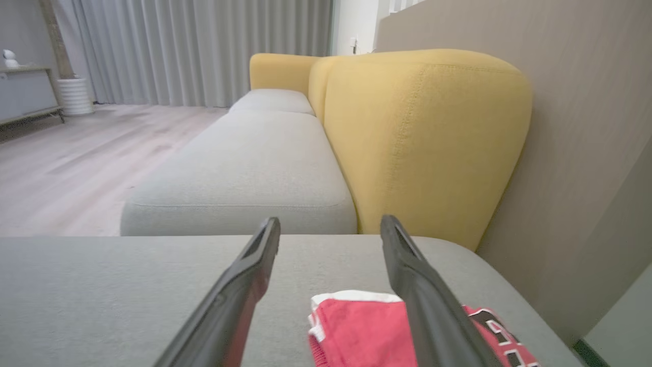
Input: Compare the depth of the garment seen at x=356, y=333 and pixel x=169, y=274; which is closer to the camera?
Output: The garment seen at x=356, y=333
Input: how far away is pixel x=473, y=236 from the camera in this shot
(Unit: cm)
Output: 61.7 centimetres
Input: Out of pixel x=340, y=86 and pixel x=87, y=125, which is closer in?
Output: Pixel x=340, y=86
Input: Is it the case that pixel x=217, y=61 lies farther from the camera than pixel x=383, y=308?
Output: Yes
